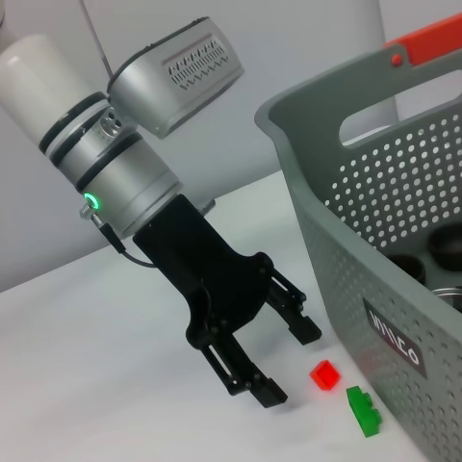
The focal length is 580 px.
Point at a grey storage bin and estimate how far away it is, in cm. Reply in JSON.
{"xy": [372, 194], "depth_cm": 47.4}
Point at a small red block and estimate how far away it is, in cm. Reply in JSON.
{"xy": [324, 374], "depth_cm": 43.5}
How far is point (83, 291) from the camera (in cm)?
67.1
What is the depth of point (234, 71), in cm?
38.4
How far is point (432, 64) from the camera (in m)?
0.444
